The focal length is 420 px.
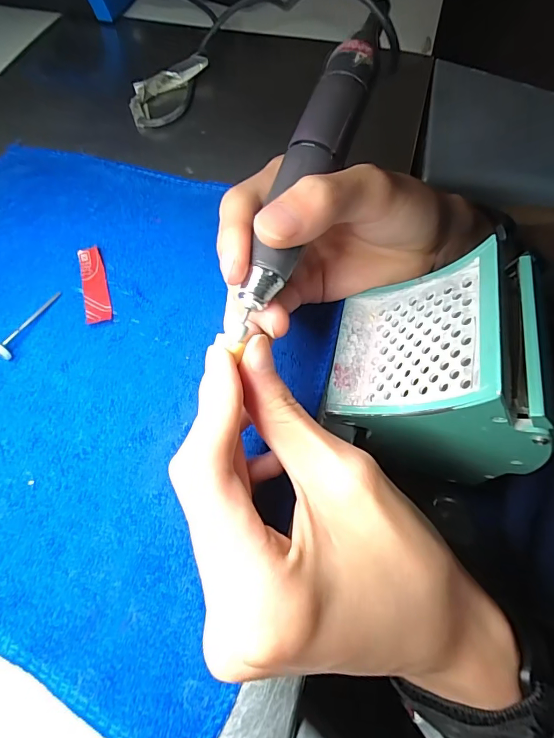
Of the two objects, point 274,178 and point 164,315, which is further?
point 164,315

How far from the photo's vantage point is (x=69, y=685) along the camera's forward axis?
0.599ft

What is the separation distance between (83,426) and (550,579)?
0.994 feet

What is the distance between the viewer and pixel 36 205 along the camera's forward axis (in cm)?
27.7

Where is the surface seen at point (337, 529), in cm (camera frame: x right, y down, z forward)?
(2.0, 5.3, 15.0)

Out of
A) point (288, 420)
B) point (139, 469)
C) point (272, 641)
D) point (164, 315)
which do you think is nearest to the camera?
point (272, 641)

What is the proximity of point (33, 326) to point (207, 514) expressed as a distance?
0.175m

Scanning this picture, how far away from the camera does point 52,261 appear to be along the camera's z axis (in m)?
0.259

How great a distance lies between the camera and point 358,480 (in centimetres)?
15.2

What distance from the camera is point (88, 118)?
0.310 m

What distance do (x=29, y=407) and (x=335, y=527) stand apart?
0.169 meters

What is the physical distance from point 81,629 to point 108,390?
0.103 meters

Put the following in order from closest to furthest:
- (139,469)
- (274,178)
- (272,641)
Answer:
(272,641) < (274,178) < (139,469)

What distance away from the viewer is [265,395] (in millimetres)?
163

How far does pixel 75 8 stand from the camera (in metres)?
0.360

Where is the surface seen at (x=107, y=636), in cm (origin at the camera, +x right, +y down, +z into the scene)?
(-6.9, 10.8, 18.9)

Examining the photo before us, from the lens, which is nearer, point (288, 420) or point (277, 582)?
point (277, 582)

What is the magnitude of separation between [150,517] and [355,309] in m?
0.147

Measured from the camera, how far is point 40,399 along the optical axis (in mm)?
226

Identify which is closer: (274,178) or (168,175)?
(274,178)

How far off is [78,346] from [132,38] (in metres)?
0.362

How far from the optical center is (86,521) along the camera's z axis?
0.673ft

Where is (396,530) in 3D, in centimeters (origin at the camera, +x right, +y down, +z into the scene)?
(4.1, 5.4, 15.1)
